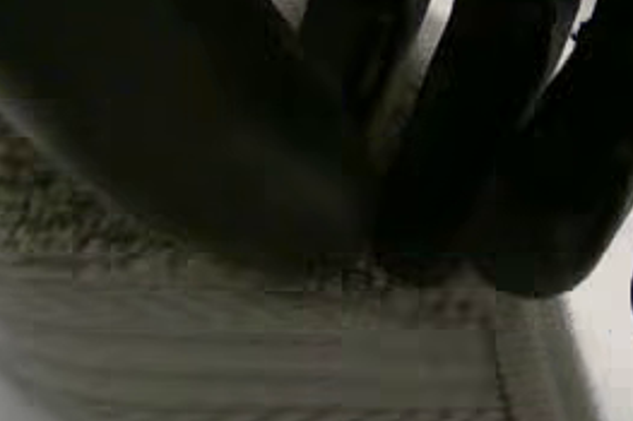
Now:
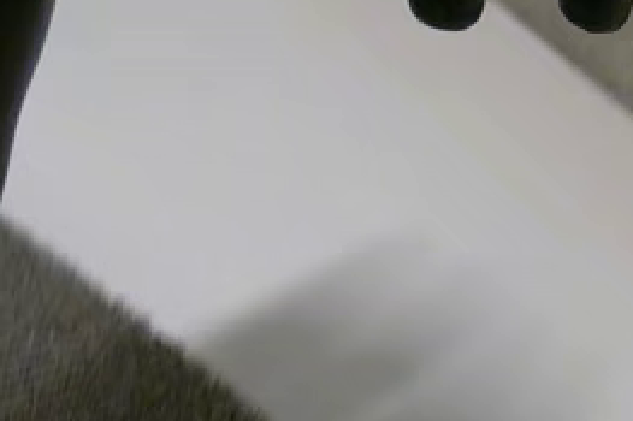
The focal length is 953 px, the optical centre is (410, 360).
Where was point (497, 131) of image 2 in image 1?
out of view
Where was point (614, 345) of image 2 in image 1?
out of view
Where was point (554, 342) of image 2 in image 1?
out of view
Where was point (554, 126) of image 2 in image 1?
out of view
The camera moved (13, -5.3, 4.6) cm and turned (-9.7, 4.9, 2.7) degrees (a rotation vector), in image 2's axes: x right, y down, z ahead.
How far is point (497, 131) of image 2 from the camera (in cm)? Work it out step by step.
Match in image 1: out of view, so can't triangulate
Depth by eye ≈ 46.8 cm
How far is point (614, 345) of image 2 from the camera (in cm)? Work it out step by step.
Match in image 1: out of view, so can't triangulate
Depth by eye ≈ 41.4 cm
